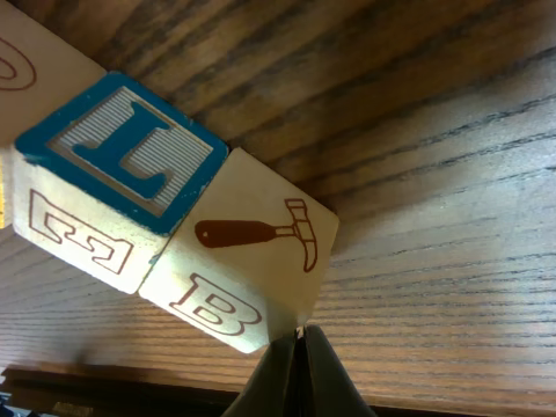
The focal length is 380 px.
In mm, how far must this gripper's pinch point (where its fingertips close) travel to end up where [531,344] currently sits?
69

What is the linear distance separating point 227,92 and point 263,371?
0.183ft

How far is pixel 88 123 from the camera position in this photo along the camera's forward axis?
3.03 inches

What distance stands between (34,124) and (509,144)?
0.294 feet

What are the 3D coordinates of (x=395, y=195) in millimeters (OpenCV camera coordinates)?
(27, -3, 84)

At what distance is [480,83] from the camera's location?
2.45 inches

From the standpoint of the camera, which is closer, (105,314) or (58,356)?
(105,314)

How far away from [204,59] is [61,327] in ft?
0.68

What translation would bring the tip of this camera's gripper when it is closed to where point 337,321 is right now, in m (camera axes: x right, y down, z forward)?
(0.016, 0.004, 0.033)

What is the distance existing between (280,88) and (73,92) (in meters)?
0.04

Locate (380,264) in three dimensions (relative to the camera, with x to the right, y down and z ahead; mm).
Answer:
(28, 15, 101)

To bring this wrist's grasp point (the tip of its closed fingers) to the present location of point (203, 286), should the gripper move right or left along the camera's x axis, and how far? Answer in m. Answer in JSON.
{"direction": "left", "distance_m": 0.021}

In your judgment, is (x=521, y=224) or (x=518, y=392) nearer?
(x=521, y=224)

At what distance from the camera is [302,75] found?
0.235 ft

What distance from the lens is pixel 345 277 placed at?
110 mm

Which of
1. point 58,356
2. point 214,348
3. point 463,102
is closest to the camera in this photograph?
point 463,102

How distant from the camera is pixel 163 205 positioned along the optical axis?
0.249 ft

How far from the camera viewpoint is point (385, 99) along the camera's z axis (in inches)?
2.73

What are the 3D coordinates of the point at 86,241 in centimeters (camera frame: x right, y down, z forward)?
(-4.1, 0.7, 8.2)

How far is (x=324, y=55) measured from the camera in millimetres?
67

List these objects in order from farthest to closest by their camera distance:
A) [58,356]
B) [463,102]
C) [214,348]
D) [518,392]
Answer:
[58,356] > [214,348] > [518,392] > [463,102]

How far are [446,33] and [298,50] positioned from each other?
0.03 m

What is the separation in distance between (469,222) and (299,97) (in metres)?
0.05

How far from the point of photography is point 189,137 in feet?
0.28

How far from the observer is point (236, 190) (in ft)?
0.27

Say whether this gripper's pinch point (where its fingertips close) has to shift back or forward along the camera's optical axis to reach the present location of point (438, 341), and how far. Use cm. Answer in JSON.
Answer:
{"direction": "forward", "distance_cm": 2.2}

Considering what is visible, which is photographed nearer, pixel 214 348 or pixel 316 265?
pixel 316 265
